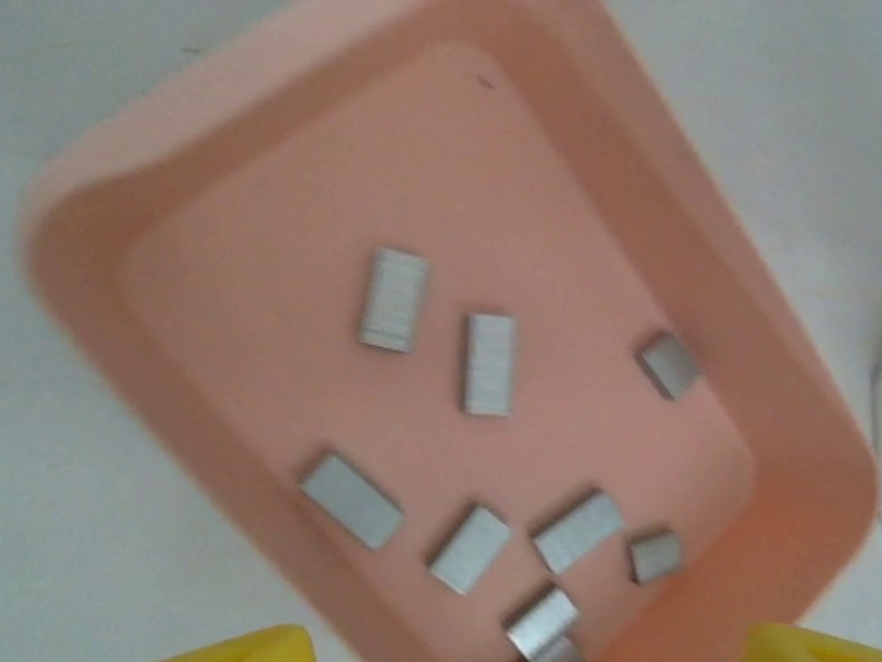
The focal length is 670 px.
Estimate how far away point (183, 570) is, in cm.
16.5
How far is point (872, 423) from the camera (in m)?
0.233
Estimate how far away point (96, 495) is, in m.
0.158
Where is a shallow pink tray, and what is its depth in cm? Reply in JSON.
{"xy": [490, 137], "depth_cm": 18.3}
